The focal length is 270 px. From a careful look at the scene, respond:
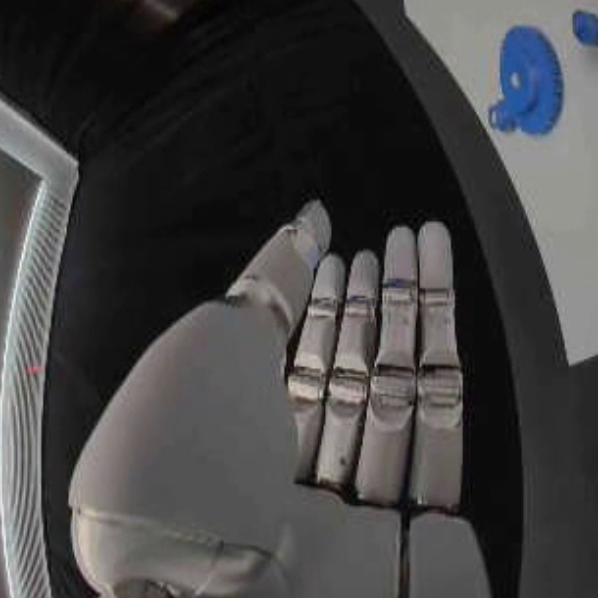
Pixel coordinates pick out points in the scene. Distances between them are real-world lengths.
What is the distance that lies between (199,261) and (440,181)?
70.4 centimetres

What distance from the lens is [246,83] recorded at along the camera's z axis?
91.9cm

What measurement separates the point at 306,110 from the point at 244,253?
1.429ft

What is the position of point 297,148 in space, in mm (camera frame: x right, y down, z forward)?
(2, -373, 778)

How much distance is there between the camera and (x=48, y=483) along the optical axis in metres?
0.80

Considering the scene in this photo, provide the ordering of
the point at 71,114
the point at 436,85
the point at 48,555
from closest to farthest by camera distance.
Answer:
the point at 436,85 → the point at 48,555 → the point at 71,114

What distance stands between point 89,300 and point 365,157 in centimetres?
118.3

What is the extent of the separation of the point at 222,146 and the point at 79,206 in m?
1.02

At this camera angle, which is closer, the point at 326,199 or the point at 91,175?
the point at 326,199

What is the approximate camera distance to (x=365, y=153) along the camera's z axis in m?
0.71

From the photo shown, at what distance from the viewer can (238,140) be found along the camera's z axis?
0.86 meters

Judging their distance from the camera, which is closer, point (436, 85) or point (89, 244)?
point (436, 85)

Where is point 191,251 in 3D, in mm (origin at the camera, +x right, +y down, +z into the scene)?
(-346, -128, 810)

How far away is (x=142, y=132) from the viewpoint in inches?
42.75

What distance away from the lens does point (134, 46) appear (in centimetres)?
93.6

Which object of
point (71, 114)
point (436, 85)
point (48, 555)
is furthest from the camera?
point (71, 114)

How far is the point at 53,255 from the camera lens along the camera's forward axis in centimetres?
108.2

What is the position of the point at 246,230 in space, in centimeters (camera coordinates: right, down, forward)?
(-15.4, -16.4, 76.7)

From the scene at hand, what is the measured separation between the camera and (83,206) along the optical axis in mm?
1142

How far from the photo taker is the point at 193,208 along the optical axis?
0.85 m

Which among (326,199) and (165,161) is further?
(165,161)

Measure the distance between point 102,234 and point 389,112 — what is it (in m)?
1.23

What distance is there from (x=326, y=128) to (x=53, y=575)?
77.75 inches
